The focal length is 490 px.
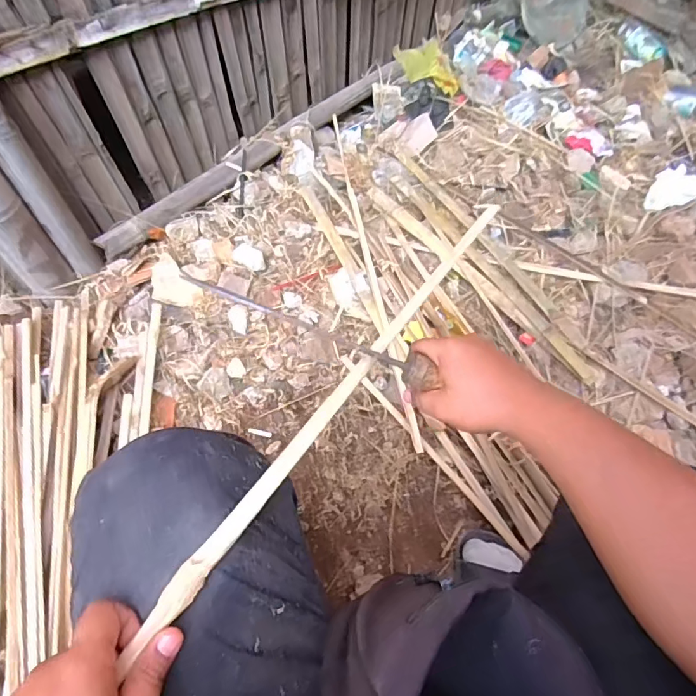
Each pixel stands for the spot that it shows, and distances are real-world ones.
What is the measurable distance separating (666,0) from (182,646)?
169.1 cm

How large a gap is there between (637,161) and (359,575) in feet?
3.584

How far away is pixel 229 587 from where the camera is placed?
35.4cm

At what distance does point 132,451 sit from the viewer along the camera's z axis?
38.7 cm

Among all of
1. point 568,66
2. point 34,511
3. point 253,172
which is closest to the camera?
point 34,511

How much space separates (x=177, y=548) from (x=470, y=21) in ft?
4.774

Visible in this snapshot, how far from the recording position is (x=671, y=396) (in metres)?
0.865

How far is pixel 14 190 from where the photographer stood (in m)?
0.725

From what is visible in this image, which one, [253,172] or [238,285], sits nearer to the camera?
[238,285]

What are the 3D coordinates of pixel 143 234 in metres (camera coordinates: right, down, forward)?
(-0.371, -0.207, 0.888)

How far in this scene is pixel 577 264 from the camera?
96.1 cm

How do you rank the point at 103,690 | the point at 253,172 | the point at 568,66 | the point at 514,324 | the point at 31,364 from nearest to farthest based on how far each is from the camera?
the point at 103,690, the point at 31,364, the point at 514,324, the point at 253,172, the point at 568,66

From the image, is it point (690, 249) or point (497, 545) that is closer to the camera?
point (497, 545)

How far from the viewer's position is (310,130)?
1.064 m

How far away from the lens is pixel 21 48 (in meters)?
0.651

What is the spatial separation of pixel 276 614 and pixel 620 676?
24.5 cm

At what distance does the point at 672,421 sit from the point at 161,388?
0.866 metres

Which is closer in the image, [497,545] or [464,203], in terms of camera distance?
[497,545]

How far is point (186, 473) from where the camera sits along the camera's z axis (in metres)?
0.378

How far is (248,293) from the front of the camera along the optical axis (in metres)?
0.892

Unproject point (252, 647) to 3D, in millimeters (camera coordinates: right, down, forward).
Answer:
(-67, 211, 345)

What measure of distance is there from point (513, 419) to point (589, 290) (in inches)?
26.09

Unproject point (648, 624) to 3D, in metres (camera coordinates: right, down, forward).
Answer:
(0.200, 0.184, 0.326)
